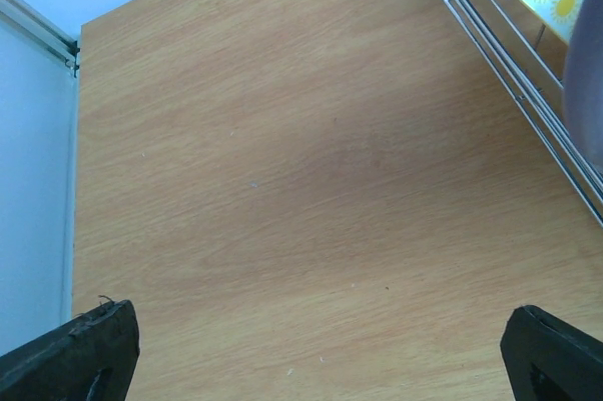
How far does the hand need to go straight ahead to be even with the dish rack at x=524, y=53?

Still 25.6 centimetres.

State the lateral offset of the dish rack with respect to the gripper tips.

15.9 centimetres right, more or less.

I'd like to know the vertical offset, gripper frame, from my fingers' line to the dish rack.

3.4 centimetres up.

